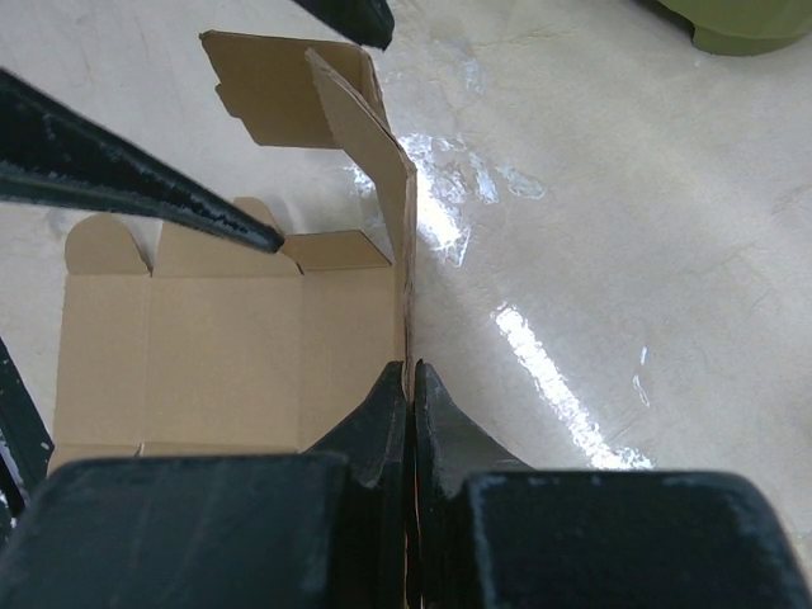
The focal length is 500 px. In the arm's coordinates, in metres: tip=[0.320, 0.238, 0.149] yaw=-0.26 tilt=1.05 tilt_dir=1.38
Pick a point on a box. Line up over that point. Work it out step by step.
Box: pixel (230, 348)
Where the gripper would land: (442, 383)
Offset right in the image ≈ -0.128 m
Offset up in the image ≈ 0.022 m
Image right, in the arm's axes = (cos(yaw), sin(yaw)) = (cos(-0.26), sin(-0.26)) = (0.966, -0.257)
Image up, in the arm's axes = (-sin(yaw), cos(yaw)) = (0.257, 0.966)
Move = offset right × image right + offset up × image up = -0.128 × (0.966, -0.257) + 0.022 × (0.257, 0.966) = (-0.118, 0.054) m
Target = tip + move = (0.320, 0.238) + (-0.118, 0.054) = (0.202, 0.292) m
Length of the move = √((-0.118)² + 0.054²) = 0.130 m
Lined up already (within 0.02 m)? 0.130 ≥ 0.02, so no
